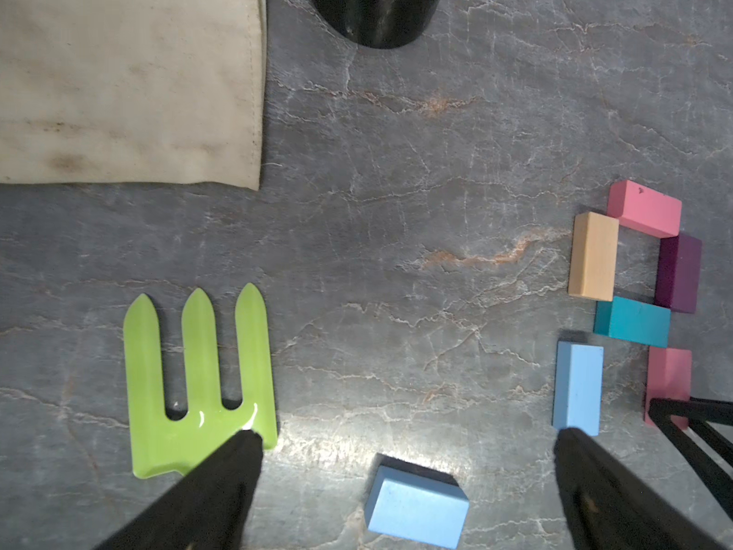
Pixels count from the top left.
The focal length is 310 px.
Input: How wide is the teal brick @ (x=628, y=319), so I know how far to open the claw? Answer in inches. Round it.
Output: Approximately 1 in.
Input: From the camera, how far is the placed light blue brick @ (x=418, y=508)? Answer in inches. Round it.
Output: It's 7 in away.
